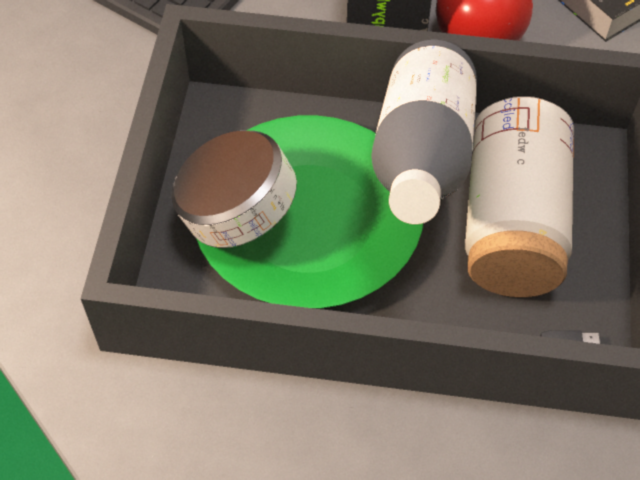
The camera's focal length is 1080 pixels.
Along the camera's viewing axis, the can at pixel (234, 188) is 73.3 cm out.
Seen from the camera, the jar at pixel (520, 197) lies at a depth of 72.9 cm.
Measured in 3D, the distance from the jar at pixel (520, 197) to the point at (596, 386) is 13.5 cm.
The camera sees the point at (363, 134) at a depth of 82.6 cm.
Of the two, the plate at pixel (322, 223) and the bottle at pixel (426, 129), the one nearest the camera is the bottle.
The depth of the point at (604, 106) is 83.3 cm.
